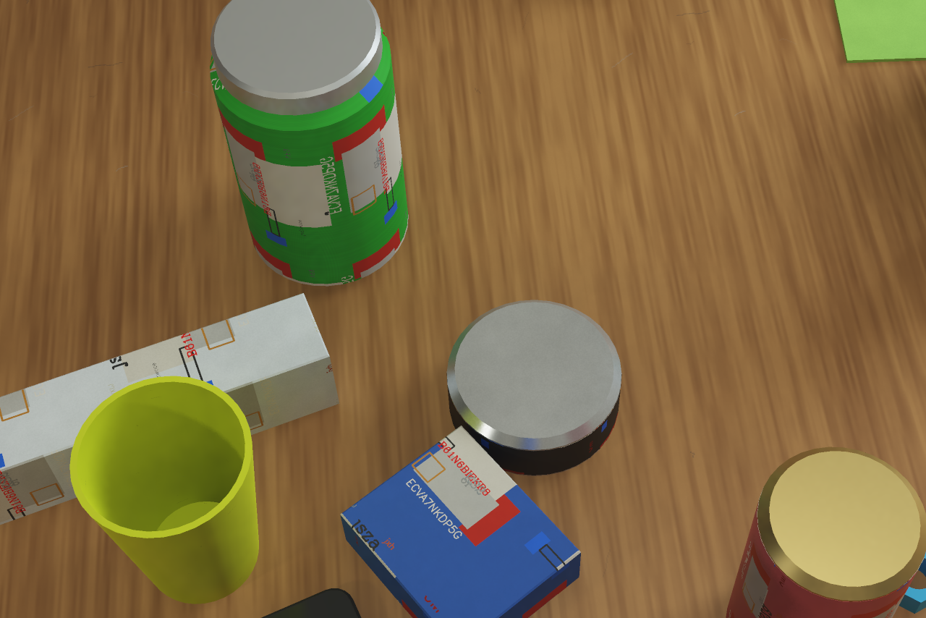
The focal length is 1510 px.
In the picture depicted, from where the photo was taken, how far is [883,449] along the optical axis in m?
0.739

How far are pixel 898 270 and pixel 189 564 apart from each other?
39.9 centimetres

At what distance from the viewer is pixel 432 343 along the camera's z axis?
0.782 metres

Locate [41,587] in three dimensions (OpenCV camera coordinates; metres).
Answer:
(-0.200, 0.132, 0.714)

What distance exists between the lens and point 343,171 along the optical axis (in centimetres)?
72.3

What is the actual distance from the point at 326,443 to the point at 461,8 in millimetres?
304

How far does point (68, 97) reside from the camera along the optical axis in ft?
2.900

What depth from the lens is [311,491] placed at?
73.7 centimetres

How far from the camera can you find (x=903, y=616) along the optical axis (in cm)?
69.2

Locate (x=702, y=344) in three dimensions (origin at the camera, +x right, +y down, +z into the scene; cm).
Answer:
(12.3, 1.8, 77.6)

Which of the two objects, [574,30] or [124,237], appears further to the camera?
[574,30]

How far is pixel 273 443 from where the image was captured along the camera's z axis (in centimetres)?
75.3

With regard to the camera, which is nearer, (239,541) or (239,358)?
(239,541)

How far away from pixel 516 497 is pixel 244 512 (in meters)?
0.128

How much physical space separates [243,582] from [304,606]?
1.39 inches

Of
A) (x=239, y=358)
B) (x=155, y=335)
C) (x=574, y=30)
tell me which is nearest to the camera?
(x=239, y=358)

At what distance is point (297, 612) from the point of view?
27.33 inches

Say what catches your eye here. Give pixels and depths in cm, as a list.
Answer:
- box [460, 538]: 68.8 cm
- can [534, 386]: 72.5 cm
